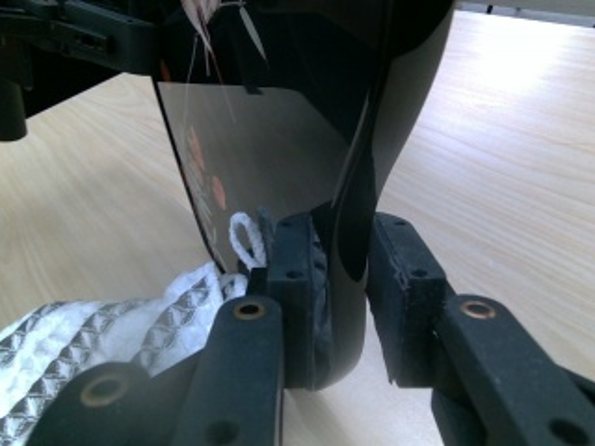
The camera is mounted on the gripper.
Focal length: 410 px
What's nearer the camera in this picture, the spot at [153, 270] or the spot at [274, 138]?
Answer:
The spot at [274, 138].
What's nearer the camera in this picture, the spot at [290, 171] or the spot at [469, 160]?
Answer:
The spot at [290, 171].
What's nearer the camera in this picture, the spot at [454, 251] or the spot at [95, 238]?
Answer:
The spot at [454, 251].
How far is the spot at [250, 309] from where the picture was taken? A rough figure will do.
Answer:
Around 7 cm.
